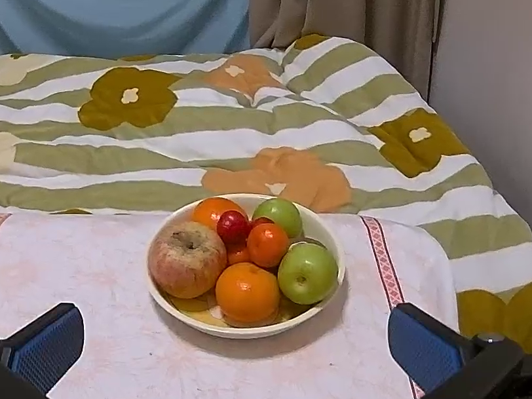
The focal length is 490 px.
Q: Please work out how wide the large red-yellow apple is. [centimeters] Digits only.
A: 7
Q: distance from the large red-yellow apple at (x=186, y=255) to the orange at (x=248, y=291)? [centimeters] Digits only.
A: 6
Q: At what distance from the camera does the large red-yellow apple appear? [centimeters] Digits only.
A: 43
